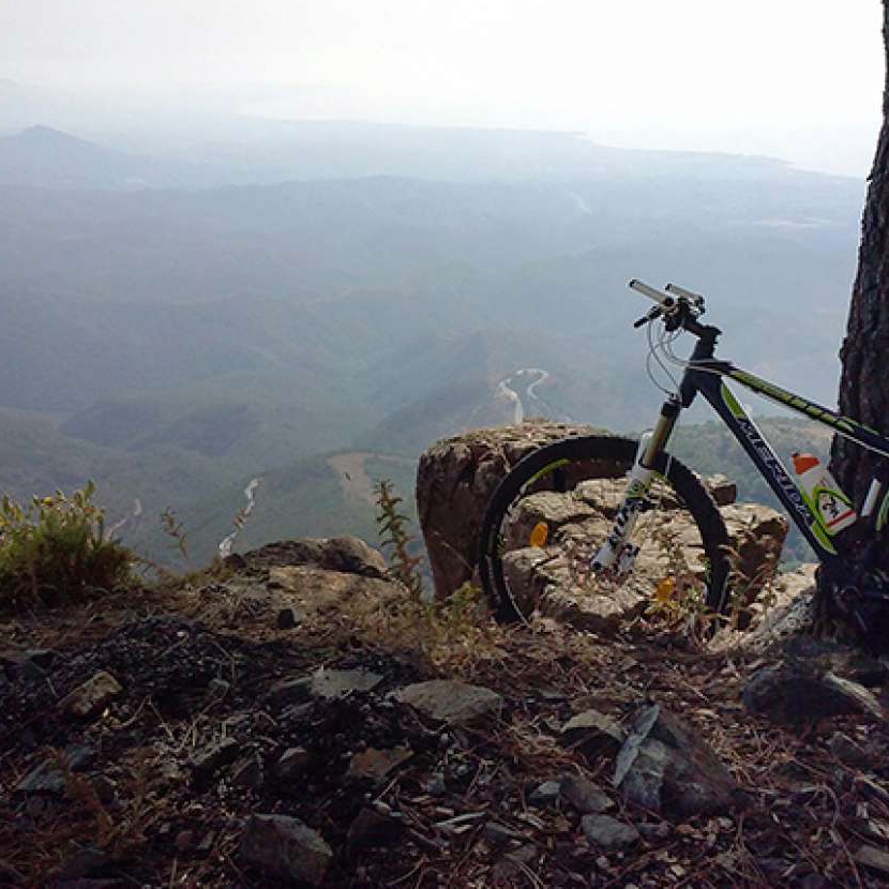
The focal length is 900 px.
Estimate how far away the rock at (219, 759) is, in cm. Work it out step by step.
Opposite edges: (192, 781), (239, 740)
Physical size ≈ 19.4 cm
Size in the image = √((239 − 192)² + (781 − 740)²) = 62 px
Depth = focal length × physical size / size in the image = 900 × 19.4 / 62 = 281.6 cm
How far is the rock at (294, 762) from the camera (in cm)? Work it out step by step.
Opposite edges: (275, 762), (309, 762)
Physical size ≈ 10.2 cm
Size in the image = 309 − 275 = 34 px
Depth = focal length × physical size / size in the image = 900 × 10.2 / 34 = 270.0 cm
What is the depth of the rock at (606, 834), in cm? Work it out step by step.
Opposite edges: (580, 821), (639, 838)
Physical size ≈ 17.5 cm
Size in the image = √((639 − 580)² + (838 − 821)²) = 61 px
Depth = focal length × physical size / size in the image = 900 × 17.5 / 61 = 258.2 cm
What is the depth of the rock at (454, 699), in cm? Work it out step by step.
Opposite edges: (396, 702), (502, 702)
Physical size ≈ 37.3 cm
Size in the image = 502 − 396 = 106 px
Depth = focal length × physical size / size in the image = 900 × 37.3 / 106 = 316.7 cm
